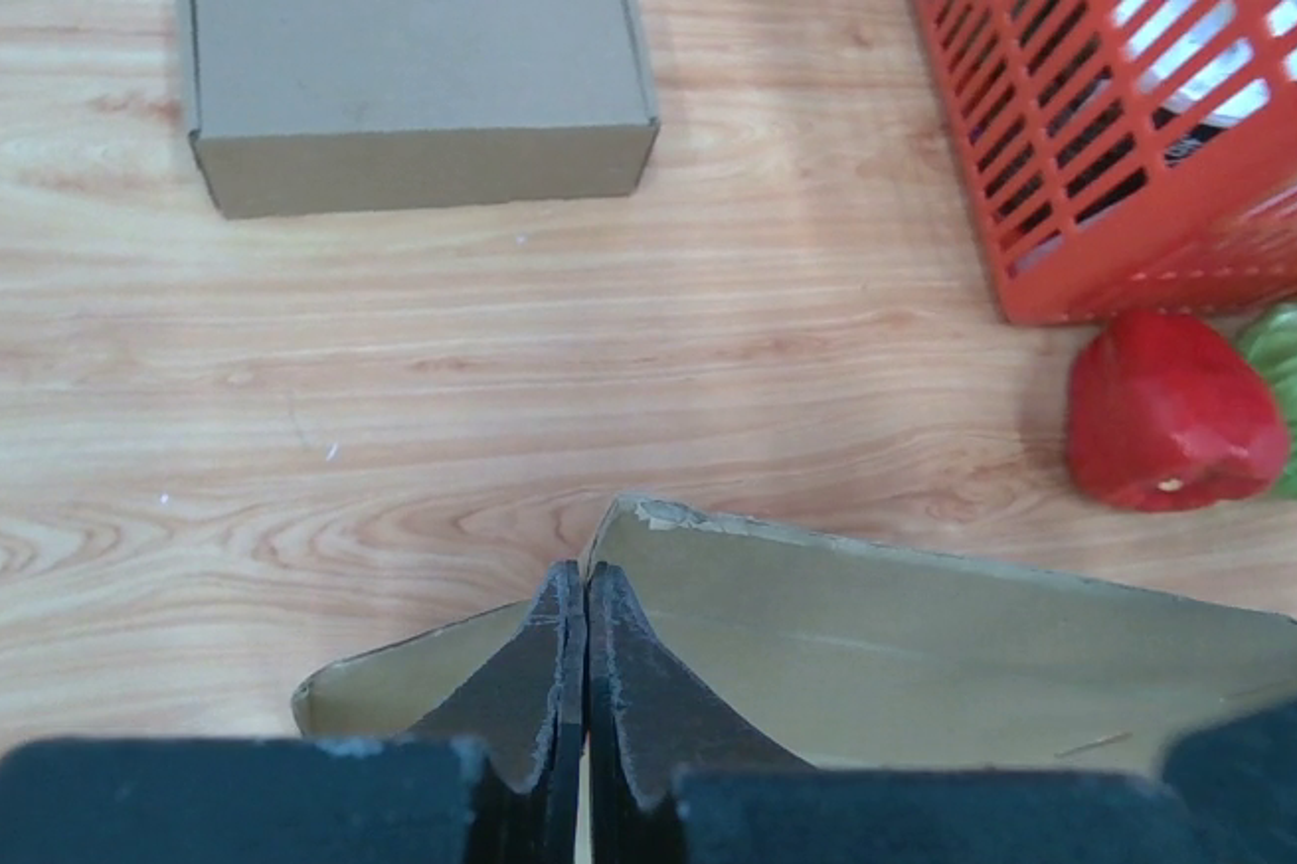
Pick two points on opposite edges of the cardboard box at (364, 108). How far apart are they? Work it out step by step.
Physical span ≈ 17.9 cm
Edge pixels: (184, 108), (655, 108)
Span in pixels = 655 - 184 = 471 px
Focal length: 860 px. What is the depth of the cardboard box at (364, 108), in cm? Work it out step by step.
Depth = focal length * physical span / span in pixels = 860 * 17.9 / 471 = 32.7 cm
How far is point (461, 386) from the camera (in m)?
0.358
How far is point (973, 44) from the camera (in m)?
0.404
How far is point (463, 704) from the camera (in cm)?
8.6
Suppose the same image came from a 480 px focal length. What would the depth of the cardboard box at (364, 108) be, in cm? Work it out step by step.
Depth = focal length * physical span / span in pixels = 480 * 17.9 / 471 = 18.2 cm
